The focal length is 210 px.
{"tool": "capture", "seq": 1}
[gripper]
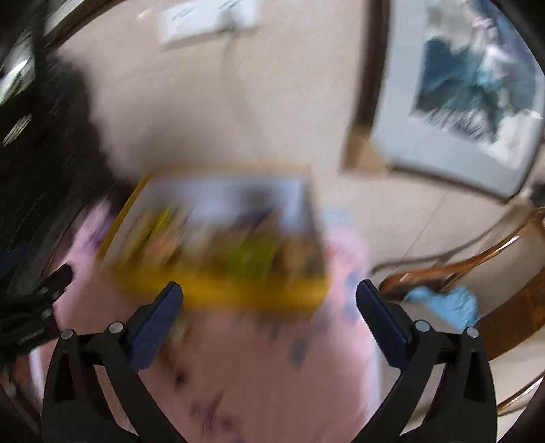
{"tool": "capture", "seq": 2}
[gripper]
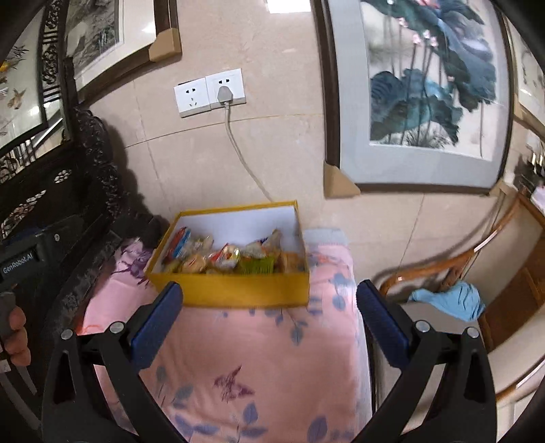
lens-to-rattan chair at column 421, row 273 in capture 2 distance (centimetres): 54.7
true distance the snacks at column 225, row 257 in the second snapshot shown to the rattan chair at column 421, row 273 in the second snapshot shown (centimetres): 61.4
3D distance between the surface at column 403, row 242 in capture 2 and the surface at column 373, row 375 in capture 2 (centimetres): 45.6
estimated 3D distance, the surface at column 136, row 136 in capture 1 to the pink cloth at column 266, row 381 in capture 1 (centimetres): 52.9
